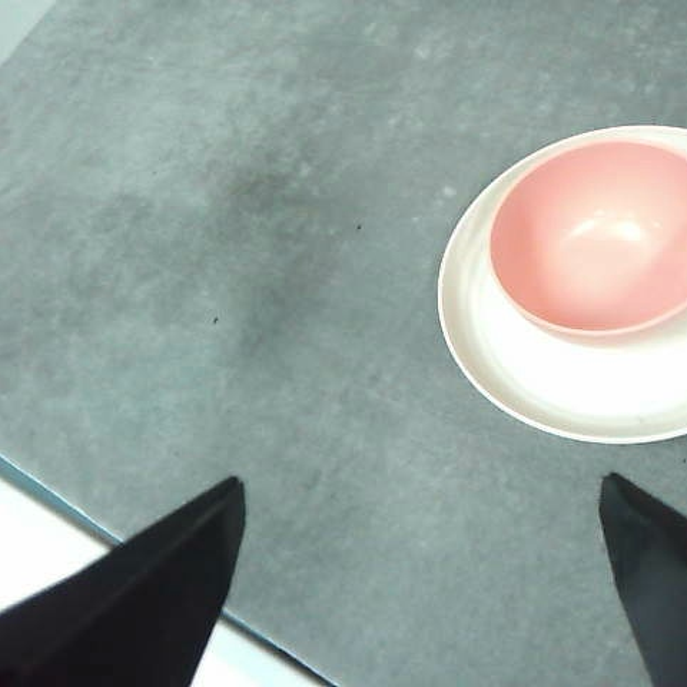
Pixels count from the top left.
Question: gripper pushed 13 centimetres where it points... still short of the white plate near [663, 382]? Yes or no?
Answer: Yes

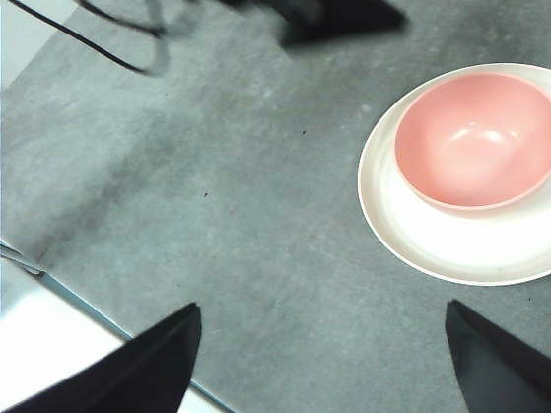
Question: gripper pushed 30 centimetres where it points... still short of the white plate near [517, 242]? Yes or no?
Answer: No

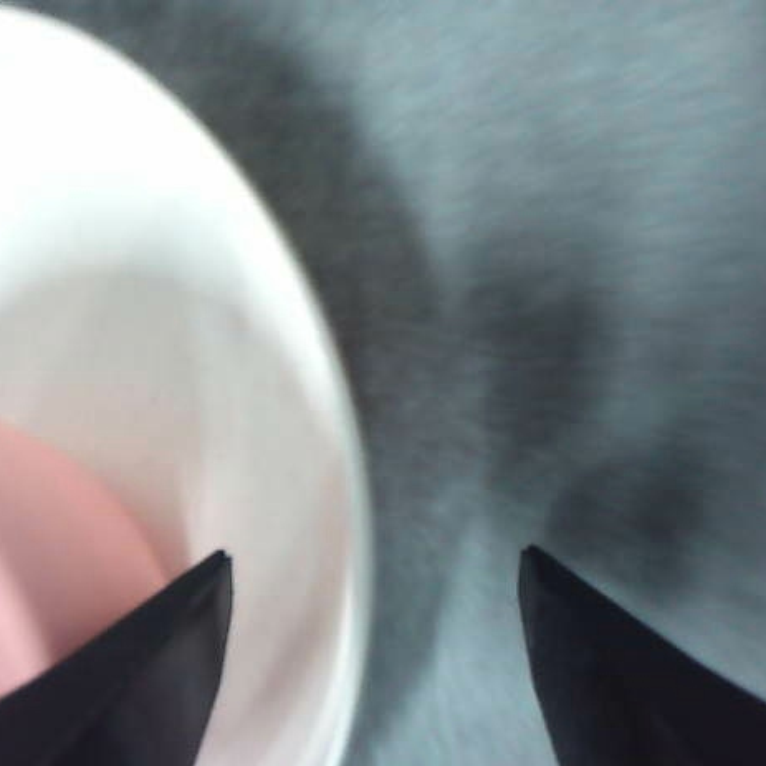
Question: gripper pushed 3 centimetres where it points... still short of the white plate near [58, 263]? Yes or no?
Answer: Yes

